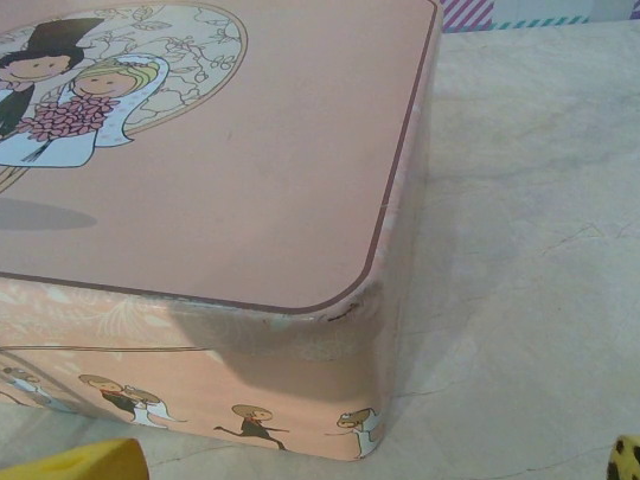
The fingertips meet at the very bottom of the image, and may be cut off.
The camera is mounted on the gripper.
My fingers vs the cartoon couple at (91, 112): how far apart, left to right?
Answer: Left: 93 mm
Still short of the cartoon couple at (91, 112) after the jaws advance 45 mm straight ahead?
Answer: Yes
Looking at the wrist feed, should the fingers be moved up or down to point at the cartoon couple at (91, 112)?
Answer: Up
